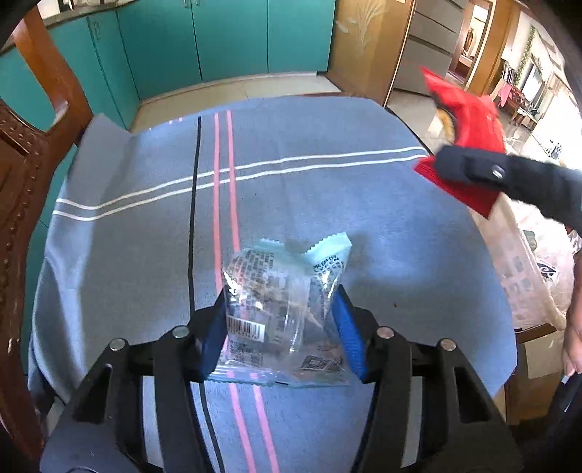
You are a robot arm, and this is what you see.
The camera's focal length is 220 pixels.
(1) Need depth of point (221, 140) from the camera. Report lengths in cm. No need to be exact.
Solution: 20 cm.
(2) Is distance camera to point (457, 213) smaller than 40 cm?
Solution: Yep
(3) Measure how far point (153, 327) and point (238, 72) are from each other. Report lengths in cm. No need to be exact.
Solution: Approximately 148 cm.
